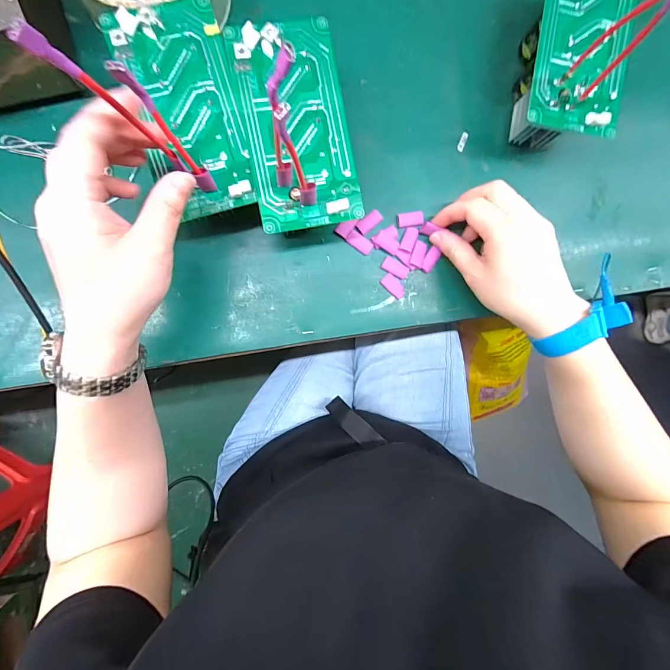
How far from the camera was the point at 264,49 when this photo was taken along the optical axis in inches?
9.82

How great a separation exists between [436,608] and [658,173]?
437 mm

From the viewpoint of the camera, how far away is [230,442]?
0.486m

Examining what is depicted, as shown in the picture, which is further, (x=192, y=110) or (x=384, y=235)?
(x=384, y=235)

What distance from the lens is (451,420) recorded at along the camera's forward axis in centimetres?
48.2

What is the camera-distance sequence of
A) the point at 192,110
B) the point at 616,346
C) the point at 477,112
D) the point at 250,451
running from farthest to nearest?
the point at 616,346 > the point at 250,451 > the point at 477,112 > the point at 192,110

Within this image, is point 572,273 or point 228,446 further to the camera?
point 228,446

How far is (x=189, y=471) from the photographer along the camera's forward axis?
3.314ft

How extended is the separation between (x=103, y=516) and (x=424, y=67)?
18.43 inches

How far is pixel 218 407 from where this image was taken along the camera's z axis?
42.52 inches

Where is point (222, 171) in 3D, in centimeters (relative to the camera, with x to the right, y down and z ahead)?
(-8.5, -12.4, 25.1)

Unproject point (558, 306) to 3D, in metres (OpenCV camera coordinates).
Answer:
(0.178, -0.023, 0.265)

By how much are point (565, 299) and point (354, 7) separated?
0.325 meters

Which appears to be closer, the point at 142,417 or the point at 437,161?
the point at 142,417

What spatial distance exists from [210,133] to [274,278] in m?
0.121

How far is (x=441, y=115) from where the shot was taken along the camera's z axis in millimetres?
318

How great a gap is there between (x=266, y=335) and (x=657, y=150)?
428mm

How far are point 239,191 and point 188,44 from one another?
4.45 inches

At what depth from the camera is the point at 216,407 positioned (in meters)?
1.074

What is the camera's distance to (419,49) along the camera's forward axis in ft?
1.015

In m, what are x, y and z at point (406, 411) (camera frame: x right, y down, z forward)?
(0.102, 0.109, 0.472)

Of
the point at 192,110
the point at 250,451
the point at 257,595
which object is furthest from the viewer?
the point at 250,451

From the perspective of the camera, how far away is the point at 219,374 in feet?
3.530
